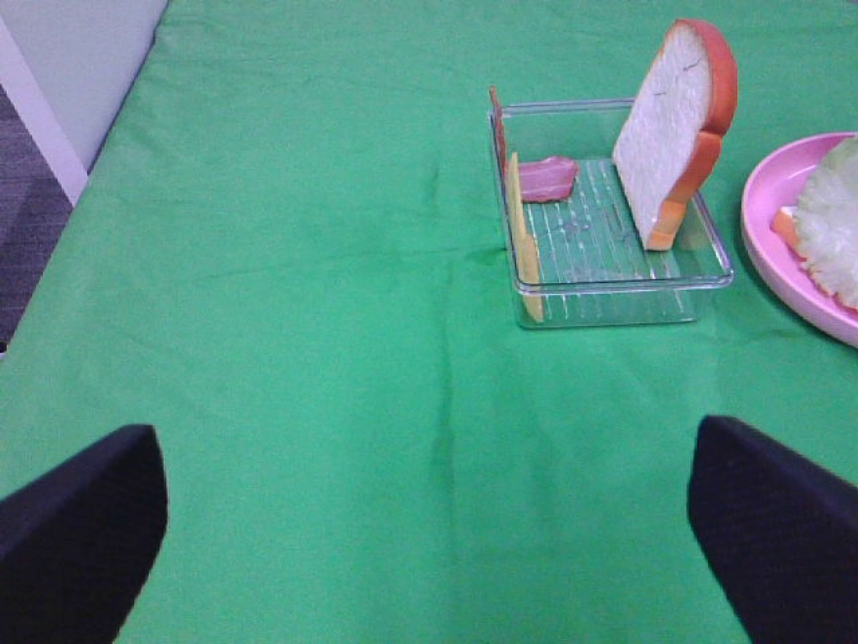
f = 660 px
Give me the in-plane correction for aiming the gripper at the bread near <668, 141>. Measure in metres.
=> Right 0.167 metres, then up 0.009 metres.
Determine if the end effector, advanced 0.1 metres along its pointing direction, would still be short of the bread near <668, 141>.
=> Yes.
